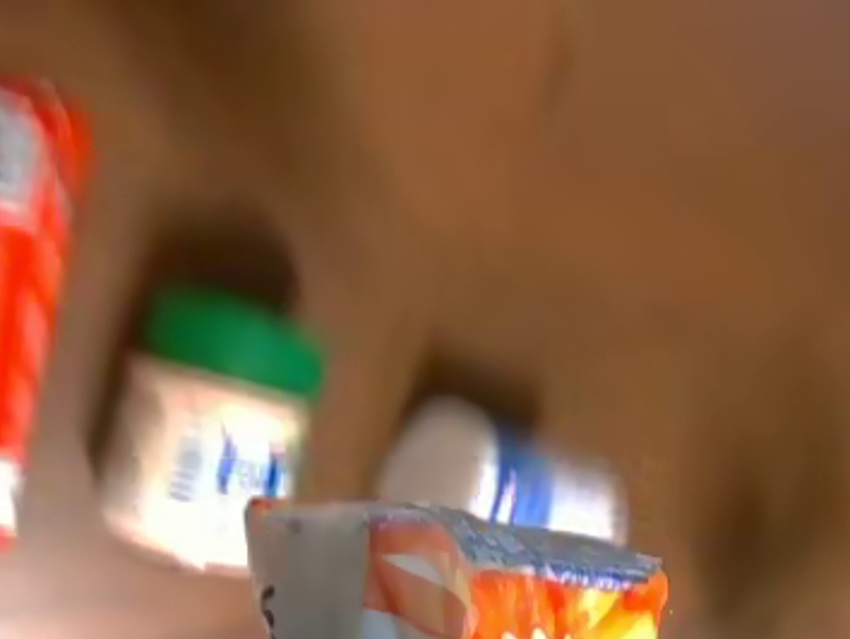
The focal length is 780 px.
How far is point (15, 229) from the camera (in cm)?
26.6
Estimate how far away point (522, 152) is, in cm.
36.6
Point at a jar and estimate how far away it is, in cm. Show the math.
Location: (226, 368)
Opposite edges: (121, 406), (299, 457)
Apparent span = sqrt((299 - 121)^2 + (457 - 406)^2) = 185 px
Actual span ≈ 6.1 cm
Depth = focal length * actual span / apparent span = 780 * 6.1 / 185 = 25.7 cm
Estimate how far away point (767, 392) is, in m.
0.486
